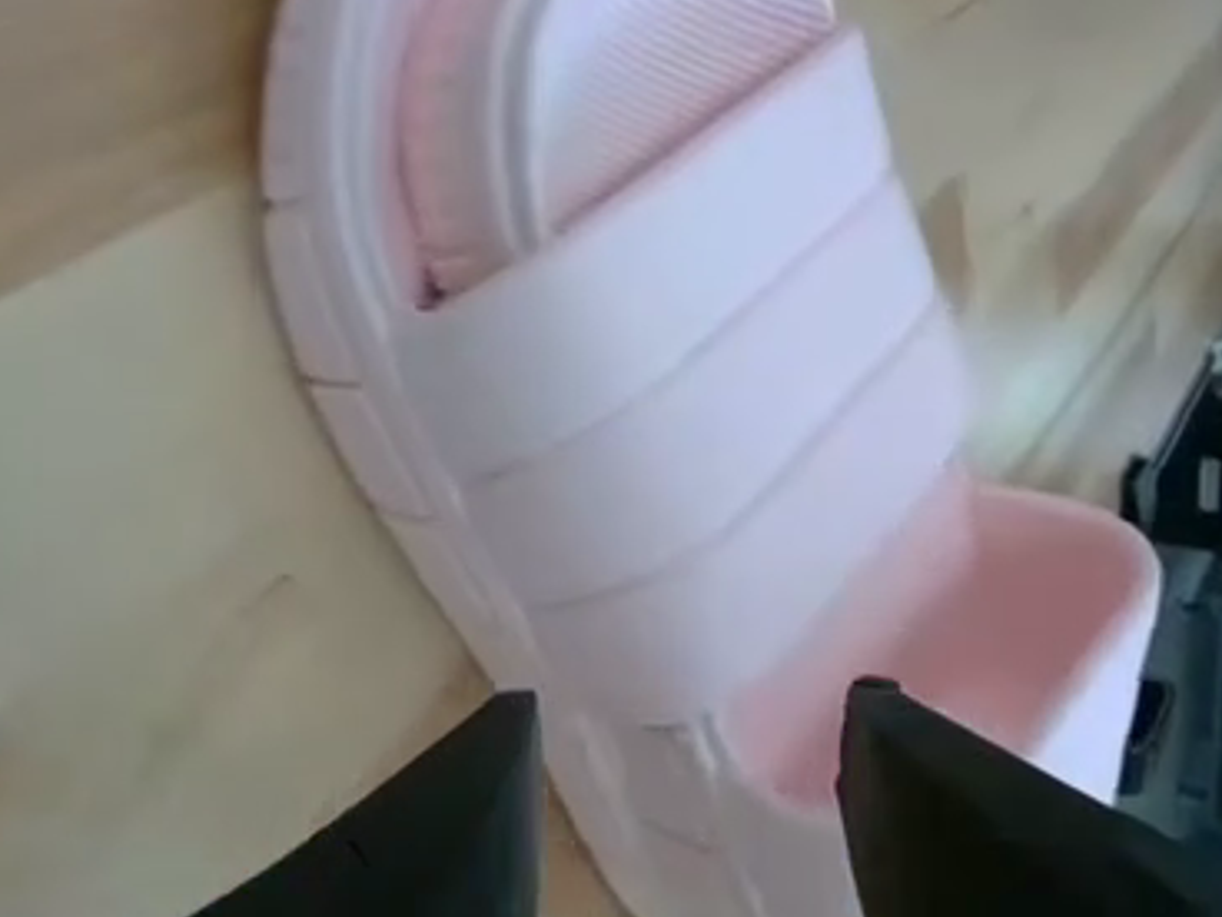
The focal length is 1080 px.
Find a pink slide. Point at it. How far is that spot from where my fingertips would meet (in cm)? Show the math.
Where the fingertips would meet: pixel (684, 734), depth ~ 11.0 cm
Pink slide: pixel (622, 330), depth ~ 14.5 cm
Forward = object depth - fingertip depth = 14.5 - 11.0 = 3.5 cm
Right of the fingertips ~ -0.5 cm
Down from the fingertips ~ -4.8 cm
Total distance = sqrt(forward**2 + right**2 + down**2) = sqrt(3.5**2 + (-0.5)**2 + (-4.8)**2) = 6.0 cm
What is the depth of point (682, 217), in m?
0.15
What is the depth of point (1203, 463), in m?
0.80
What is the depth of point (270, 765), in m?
0.17
